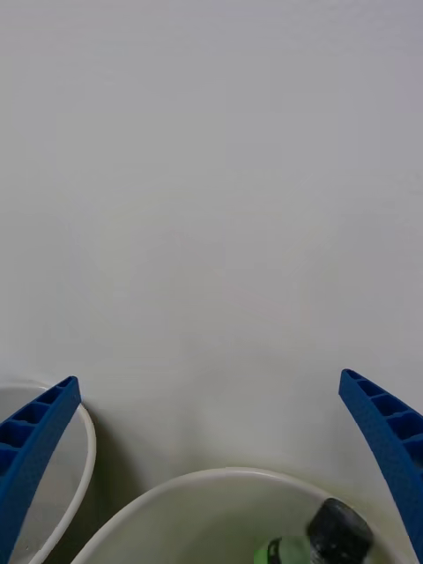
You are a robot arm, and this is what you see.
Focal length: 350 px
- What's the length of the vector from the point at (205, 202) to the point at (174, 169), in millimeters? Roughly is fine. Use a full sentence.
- The 3D distance between the point at (205, 202) and the point at (174, 169) comes to 26 millimeters.
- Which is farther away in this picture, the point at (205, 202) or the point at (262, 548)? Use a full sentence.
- Comparing the point at (262, 548) and the point at (205, 202), the more distant object is the point at (262, 548).
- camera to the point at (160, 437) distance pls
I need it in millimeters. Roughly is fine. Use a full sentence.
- The camera sees the point at (160, 437) at a depth of 288 millimeters.
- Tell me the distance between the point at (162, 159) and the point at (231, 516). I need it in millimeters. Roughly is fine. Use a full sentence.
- Measured point to point, the point at (162, 159) and the point at (231, 516) are 243 millimeters apart.
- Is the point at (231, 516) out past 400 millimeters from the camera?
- no
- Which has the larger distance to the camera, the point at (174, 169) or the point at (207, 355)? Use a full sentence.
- Between the point at (174, 169) and the point at (207, 355), the one lying at greater depth is the point at (207, 355).
